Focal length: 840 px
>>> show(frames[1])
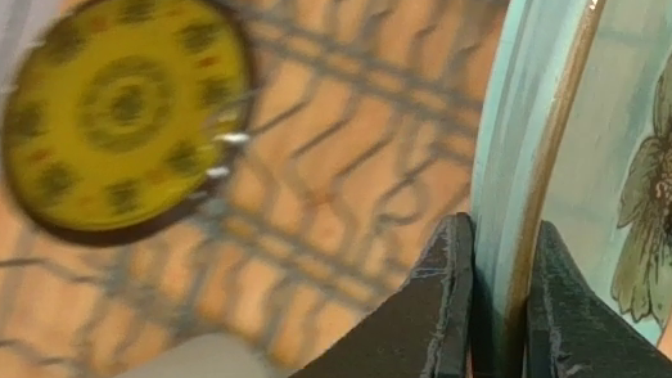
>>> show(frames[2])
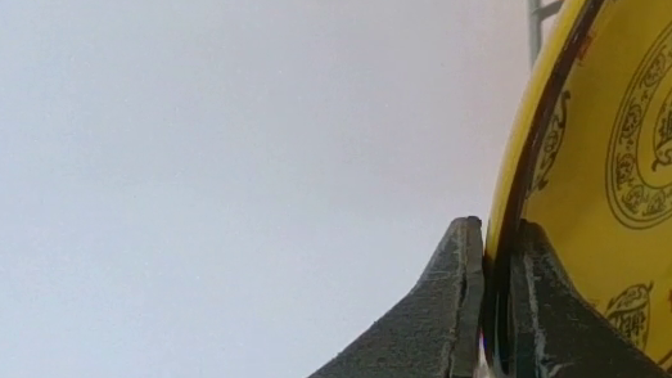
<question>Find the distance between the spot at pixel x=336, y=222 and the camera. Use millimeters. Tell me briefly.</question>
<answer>Roughly 412 mm from the viewpoint.</answer>
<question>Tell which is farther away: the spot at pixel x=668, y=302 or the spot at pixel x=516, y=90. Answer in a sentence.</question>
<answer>The more distant is the spot at pixel x=516, y=90.</answer>
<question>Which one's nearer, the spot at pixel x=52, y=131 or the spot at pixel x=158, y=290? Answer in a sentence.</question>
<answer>It looks like the spot at pixel x=52, y=131 is nearer.</answer>
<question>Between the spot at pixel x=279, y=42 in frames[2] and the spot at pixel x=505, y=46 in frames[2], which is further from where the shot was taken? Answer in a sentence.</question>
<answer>The more distant is the spot at pixel x=505, y=46 in frames[2].</answer>
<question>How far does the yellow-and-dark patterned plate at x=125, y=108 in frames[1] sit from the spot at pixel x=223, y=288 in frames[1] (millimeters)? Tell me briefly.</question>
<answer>~127 mm</answer>
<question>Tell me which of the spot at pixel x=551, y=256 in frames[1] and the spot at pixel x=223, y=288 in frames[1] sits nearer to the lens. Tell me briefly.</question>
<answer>The spot at pixel x=551, y=256 in frames[1].</answer>
